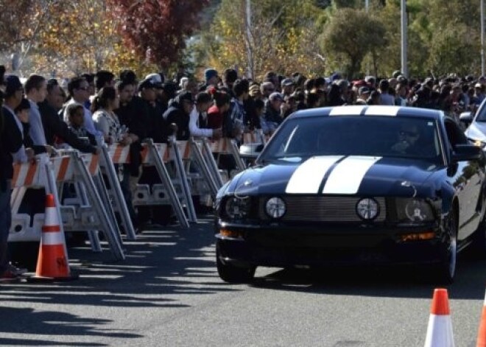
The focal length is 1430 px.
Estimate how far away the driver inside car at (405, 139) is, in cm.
1317.2
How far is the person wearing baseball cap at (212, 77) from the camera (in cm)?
2450.0
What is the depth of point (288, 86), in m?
27.328
